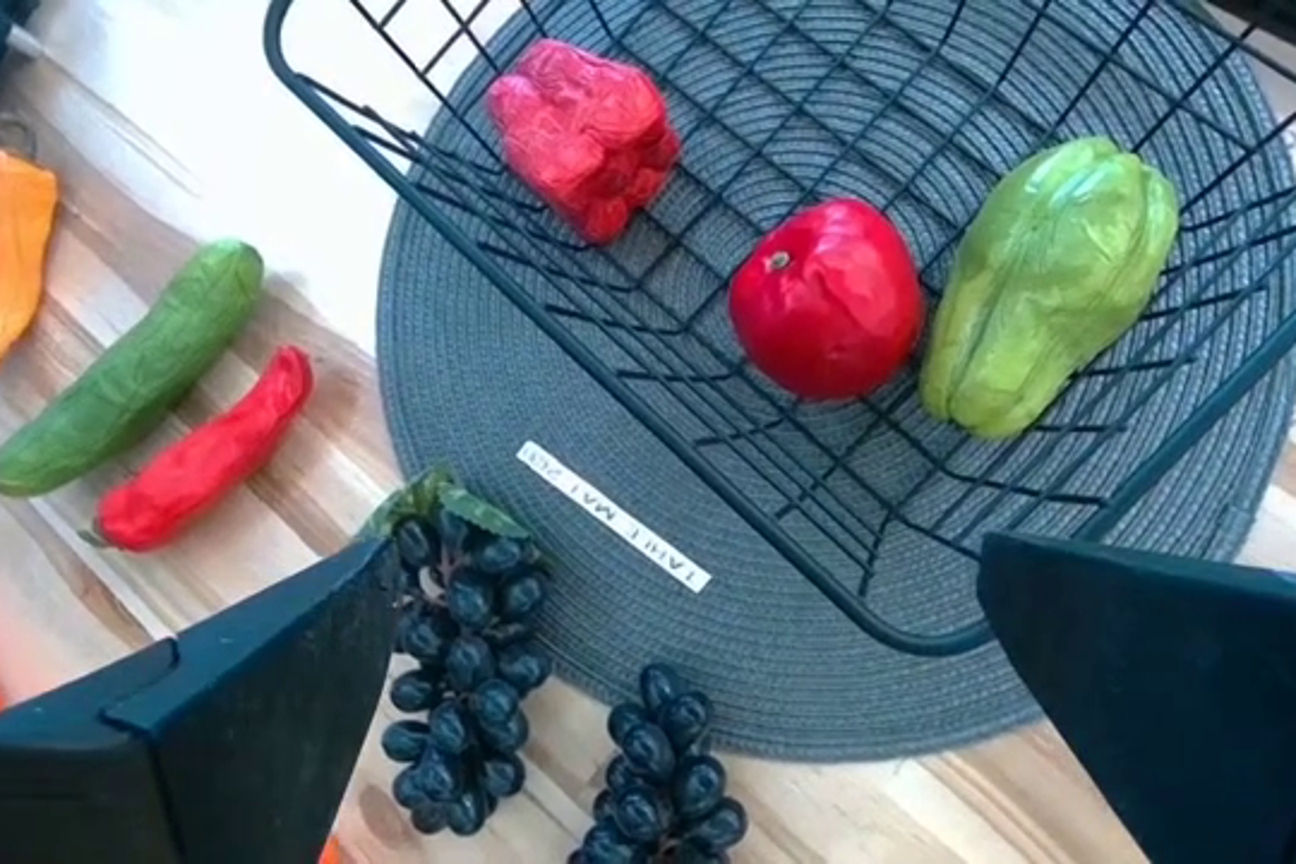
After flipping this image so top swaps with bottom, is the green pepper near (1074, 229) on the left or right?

Right

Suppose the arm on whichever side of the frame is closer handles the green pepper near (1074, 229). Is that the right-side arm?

Yes

